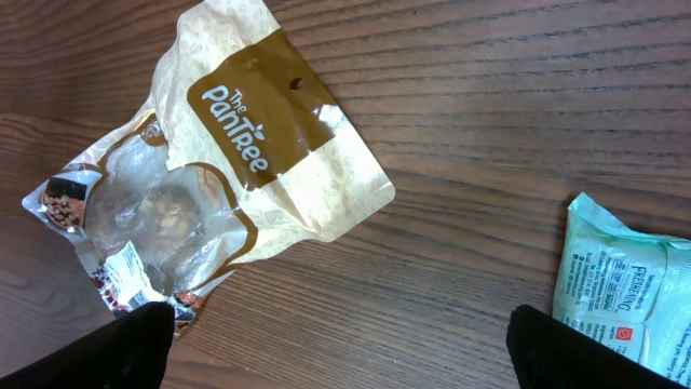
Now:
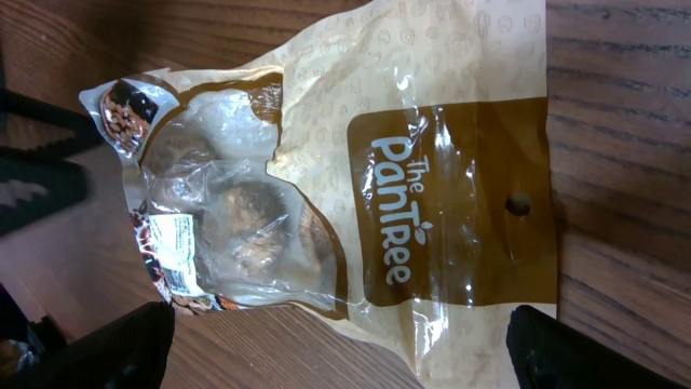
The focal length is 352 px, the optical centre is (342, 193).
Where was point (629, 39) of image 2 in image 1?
[431, 20]
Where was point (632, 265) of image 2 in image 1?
[483, 156]
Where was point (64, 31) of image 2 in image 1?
[19, 126]
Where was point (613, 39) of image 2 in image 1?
[423, 22]
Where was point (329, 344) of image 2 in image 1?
[308, 313]
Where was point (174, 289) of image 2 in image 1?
hidden
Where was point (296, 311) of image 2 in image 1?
[274, 296]
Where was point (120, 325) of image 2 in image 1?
on the gripper
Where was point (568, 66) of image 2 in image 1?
[405, 44]
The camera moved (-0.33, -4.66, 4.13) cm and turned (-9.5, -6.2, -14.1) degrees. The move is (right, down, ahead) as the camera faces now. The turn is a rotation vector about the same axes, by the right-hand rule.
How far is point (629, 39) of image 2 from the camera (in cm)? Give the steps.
Same point in image 1: (431, 20)
Lens distortion: small
Corrected for the turn = (431, 20) rotated by (9.5, 6.2, 14.1) degrees = (538, -32)
Parallax in x = 538 - 629 = -91 px
Pixels from centre = 538 - 342 = 196 px
Depth = (focal length * move right - pixels from centre * move ahead) / parallax = (352 * (-0.33) - 196 * 4.13) / (-91) = (-116.16 - 809.48) / (-91) = -925.64 / (-91) = 10.2 cm
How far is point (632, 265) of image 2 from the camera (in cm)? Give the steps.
Same point in image 1: (483, 156)
Lens distortion: small
Corrected for the turn = (483, 156) rotated by (9.5, 6.2, 14.1) degrees = (546, 136)
Parallax in y = 136 - 265 = -129 px
Pixels from centre = 136 - 193 = -57 px
Depth = (focal length * move down - pixels from centre * move ahead) / parallax = (352 * (-4.66) - (-57) * 4.13) / (-129) = (-1640.32 - (-235.41)) / (-129) = -1404.91 / (-129) = 10.9 cm
